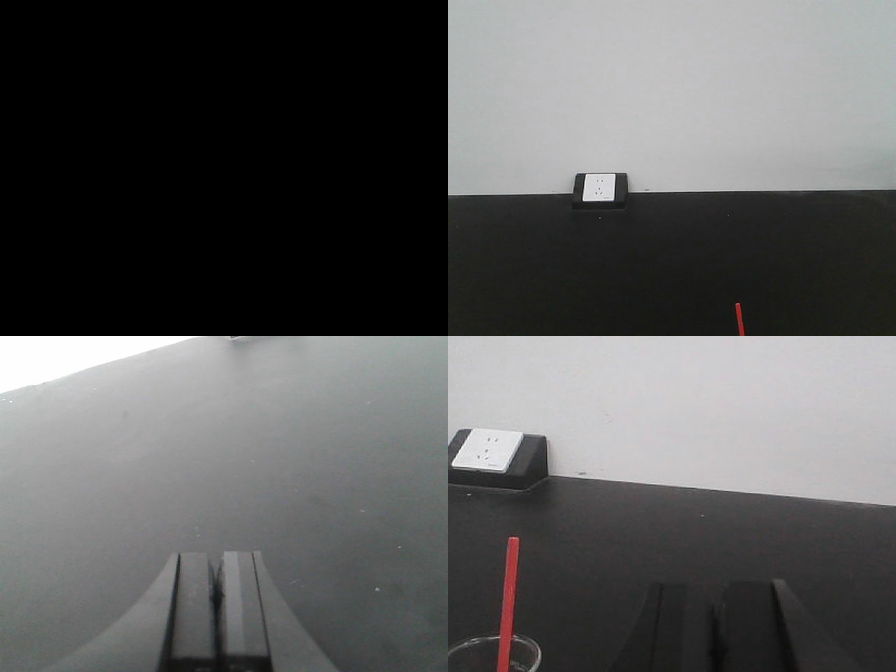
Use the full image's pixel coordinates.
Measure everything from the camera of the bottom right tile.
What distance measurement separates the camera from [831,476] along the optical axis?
0.846 metres

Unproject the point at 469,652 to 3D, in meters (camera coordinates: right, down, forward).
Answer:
(-0.122, 0.089, 0.344)

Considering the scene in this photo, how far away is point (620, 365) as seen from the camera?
840 mm

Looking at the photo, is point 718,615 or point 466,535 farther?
point 466,535

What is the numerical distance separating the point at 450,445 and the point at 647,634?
871 mm

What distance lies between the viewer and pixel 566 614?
1.695 feet

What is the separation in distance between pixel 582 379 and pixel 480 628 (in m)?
0.474

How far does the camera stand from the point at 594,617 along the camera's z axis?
51.4cm

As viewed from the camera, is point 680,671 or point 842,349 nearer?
point 680,671

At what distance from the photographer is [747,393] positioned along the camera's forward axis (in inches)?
32.33

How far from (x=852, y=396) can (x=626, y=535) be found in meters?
0.404

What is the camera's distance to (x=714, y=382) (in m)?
0.824

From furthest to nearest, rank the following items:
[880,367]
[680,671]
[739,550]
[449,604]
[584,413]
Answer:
[584,413] → [880,367] → [739,550] → [449,604] → [680,671]

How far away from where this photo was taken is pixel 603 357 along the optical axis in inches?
33.06

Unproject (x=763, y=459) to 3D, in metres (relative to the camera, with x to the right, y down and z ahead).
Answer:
(0.147, -0.071, 0.855)

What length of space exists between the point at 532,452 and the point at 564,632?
17.79 inches

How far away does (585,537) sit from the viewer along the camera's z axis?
0.689 metres

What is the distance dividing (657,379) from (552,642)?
1.589 ft

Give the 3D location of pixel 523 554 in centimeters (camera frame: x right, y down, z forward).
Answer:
(-16.8, 5.7, 63.7)

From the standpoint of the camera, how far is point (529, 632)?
48.6cm

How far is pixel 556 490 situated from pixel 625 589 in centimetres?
33.8

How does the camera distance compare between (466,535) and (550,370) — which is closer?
(466,535)

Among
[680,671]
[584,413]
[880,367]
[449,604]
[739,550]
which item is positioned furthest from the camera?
[584,413]
